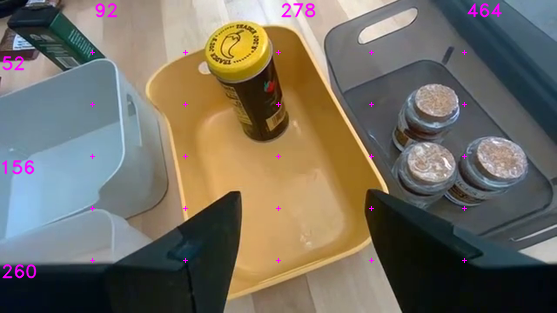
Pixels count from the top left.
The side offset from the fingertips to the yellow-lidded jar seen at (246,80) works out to 3.4 centimeters left.
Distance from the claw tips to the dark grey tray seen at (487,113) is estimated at 25.2 centimeters.
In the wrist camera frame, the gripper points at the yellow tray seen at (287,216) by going down.
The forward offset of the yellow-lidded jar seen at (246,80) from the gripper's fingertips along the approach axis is 11.6 centimeters.
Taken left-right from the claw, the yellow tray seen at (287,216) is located 0.2 centimeters left.
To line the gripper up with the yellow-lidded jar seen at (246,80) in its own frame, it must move 3.6 centimeters up.
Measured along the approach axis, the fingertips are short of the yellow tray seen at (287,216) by 12.4 centimeters.
